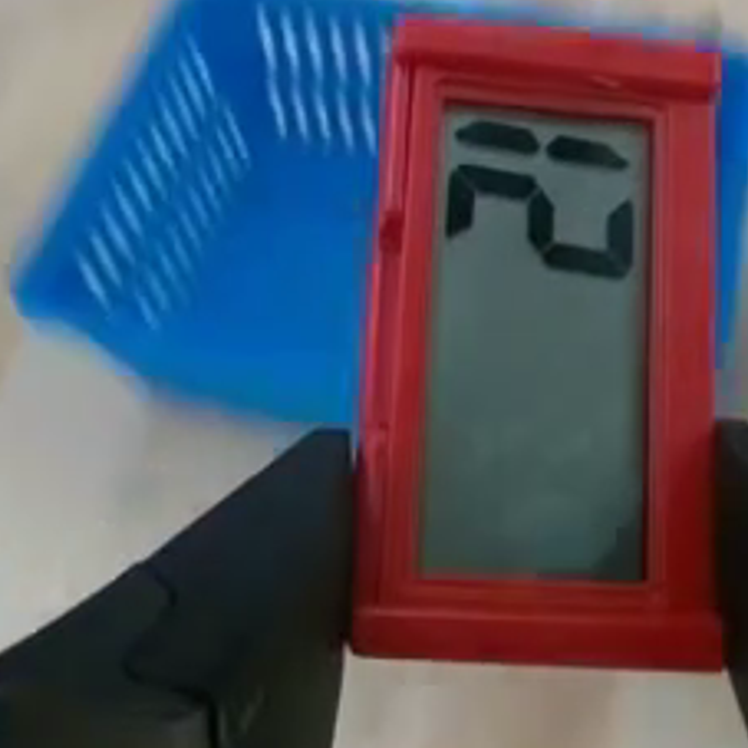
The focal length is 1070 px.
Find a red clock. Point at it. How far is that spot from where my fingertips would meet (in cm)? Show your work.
Where the fingertips would meet: pixel (538, 475), depth: about 11.0 cm
Red clock: pixel (538, 413), depth: about 10.3 cm
Ahead = object depth - fingertip depth = 10.3 - 11.0 = -0.7 cm
Right of the fingertips: about -0.1 cm
Down from the fingertips: about -0.7 cm
Distance = sqrt(ahead^2 + right^2 + down^2) = sqrt((-0.7)^2 + (-0.1)^2 + (-0.7)^2) = 1.0 cm
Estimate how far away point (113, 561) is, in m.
0.26
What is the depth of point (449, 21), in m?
0.11
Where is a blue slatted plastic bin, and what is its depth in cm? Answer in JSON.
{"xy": [202, 255], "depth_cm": 30.2}
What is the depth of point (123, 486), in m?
0.27
